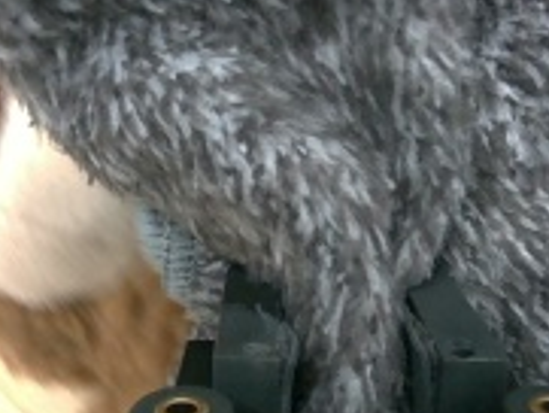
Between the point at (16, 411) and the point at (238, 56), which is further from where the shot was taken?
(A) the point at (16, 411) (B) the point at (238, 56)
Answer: A
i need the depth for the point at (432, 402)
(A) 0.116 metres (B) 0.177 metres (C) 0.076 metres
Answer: C
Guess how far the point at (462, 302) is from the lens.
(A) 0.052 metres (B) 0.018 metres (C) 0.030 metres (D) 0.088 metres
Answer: D
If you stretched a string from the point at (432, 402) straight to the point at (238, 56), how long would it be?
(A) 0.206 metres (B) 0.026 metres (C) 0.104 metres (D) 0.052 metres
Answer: D
